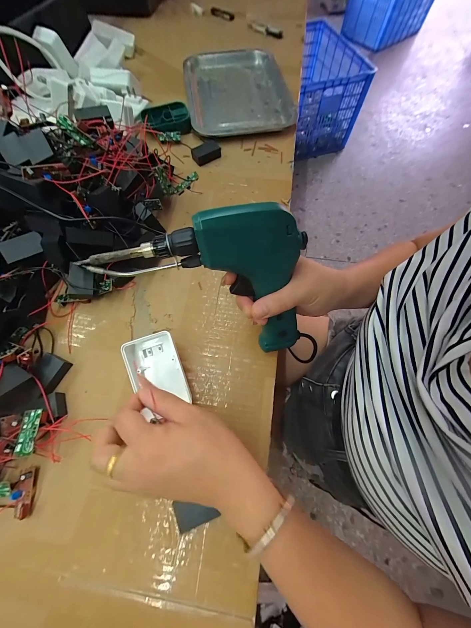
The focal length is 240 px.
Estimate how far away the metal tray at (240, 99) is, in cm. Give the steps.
Opposite edges: (185, 93), (291, 94)
Actual size ≈ 22.8 cm
Size in pixels = √((291 - 185)² + (94 - 93)²) = 106 px
Depth = focal length × actual size / size in pixels = 240 × 22.8 / 106 = 51.6 cm
